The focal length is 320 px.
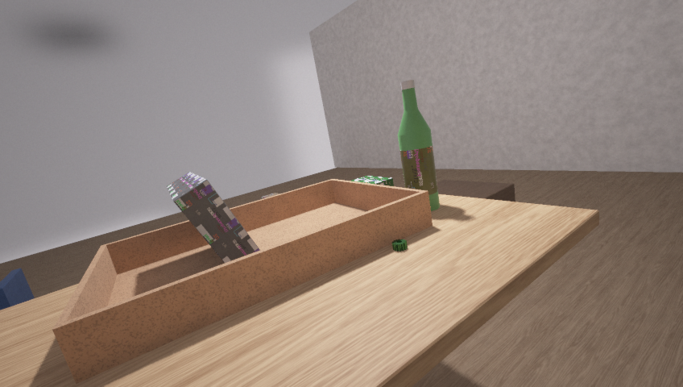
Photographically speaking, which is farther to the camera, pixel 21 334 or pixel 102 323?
pixel 21 334

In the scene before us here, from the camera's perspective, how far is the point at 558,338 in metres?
1.120

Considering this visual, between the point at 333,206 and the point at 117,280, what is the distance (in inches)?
21.40

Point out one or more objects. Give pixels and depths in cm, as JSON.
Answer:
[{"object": "box", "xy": [211, 217], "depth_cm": 51.0}, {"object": "bottle", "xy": [416, 147], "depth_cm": 71.7}]

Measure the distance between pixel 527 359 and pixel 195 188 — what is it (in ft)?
3.797

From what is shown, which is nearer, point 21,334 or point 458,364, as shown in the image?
point 21,334

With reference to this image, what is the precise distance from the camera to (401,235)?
620mm

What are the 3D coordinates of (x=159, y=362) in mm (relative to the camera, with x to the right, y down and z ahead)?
(-223, 207, 392)

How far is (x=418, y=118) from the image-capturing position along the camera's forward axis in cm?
71.6

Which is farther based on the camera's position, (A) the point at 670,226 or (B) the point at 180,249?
(A) the point at 670,226

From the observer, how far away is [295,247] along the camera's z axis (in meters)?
0.509

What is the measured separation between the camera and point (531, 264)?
0.452m

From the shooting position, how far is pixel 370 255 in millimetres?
579

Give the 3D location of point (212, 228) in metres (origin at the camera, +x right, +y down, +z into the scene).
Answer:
(-0.207, 0.056, 0.512)

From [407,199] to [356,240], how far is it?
0.134 m

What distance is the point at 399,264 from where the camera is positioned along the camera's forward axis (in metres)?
0.522

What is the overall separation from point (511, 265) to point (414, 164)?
0.329m

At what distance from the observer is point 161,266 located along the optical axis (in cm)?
71.7
